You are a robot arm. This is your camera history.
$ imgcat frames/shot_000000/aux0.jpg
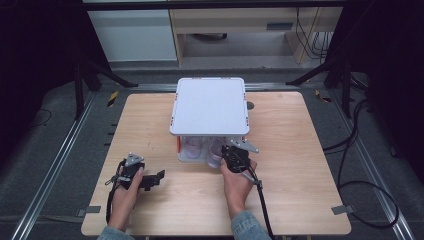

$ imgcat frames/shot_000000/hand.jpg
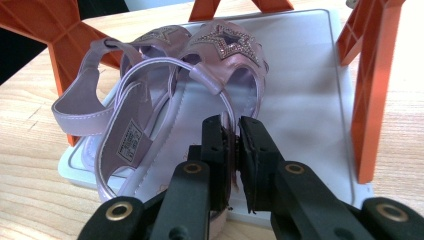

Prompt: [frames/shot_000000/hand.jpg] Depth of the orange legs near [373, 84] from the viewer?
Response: 10.9 cm.

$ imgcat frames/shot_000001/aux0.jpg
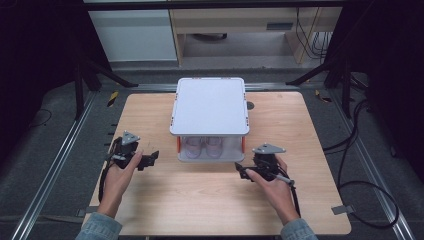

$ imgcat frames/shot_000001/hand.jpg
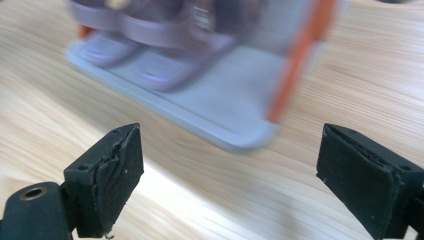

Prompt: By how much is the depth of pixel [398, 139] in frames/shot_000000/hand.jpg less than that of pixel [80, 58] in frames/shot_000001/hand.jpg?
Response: 8.5 cm.

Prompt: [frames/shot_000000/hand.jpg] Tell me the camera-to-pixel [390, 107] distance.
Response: 16.2 cm.

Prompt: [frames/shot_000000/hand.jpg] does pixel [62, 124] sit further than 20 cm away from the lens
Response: No.

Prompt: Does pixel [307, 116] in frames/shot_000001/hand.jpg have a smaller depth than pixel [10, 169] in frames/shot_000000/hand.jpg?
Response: Yes.

